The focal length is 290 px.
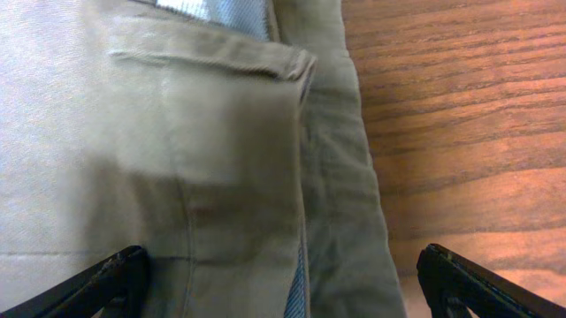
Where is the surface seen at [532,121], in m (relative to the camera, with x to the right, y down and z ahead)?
(0.109, -0.017, 0.125)

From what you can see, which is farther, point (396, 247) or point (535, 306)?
point (396, 247)

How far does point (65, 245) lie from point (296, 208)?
85 millimetres

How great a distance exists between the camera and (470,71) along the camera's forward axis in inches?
5.00

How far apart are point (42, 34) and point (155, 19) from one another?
45 millimetres

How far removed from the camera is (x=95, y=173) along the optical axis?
0.347 ft

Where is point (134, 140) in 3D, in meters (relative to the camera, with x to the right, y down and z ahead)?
(-0.056, -0.007, 0.106)

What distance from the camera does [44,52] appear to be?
0.110 meters

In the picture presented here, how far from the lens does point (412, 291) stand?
11.2 cm

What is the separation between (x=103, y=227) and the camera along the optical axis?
10.3 cm

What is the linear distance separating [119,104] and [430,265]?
0.122m

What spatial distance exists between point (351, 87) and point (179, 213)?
8.3 centimetres

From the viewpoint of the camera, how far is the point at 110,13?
0.111 meters

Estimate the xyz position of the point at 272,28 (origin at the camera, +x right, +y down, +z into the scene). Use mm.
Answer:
(-5, -50, 110)

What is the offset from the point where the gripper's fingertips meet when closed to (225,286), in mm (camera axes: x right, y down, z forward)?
(-19, 10, 3)

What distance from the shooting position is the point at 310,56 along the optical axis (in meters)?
0.110

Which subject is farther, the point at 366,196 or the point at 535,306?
the point at 366,196

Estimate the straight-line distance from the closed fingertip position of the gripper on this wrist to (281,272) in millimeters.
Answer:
7

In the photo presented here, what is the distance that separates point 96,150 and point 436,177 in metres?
0.135

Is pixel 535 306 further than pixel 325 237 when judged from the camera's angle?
No

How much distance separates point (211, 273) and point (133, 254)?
0.086ft

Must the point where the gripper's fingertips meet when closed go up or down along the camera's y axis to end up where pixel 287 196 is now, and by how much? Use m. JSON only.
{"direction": "up", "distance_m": 0.020}

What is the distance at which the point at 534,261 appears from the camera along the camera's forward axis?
0.381 ft

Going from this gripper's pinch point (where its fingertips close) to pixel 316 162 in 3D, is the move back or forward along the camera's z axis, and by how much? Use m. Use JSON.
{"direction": "forward", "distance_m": 0.019}

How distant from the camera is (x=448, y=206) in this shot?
118 millimetres
